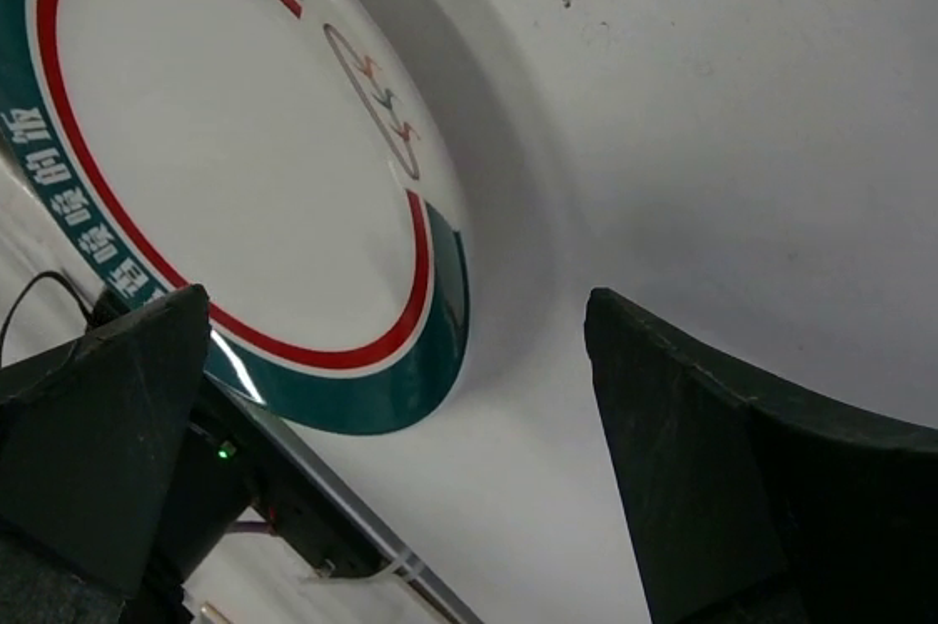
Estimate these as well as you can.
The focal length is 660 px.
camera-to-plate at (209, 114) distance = 21 cm
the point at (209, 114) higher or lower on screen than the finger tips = Higher
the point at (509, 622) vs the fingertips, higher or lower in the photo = Lower
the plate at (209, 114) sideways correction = Left 6 cm
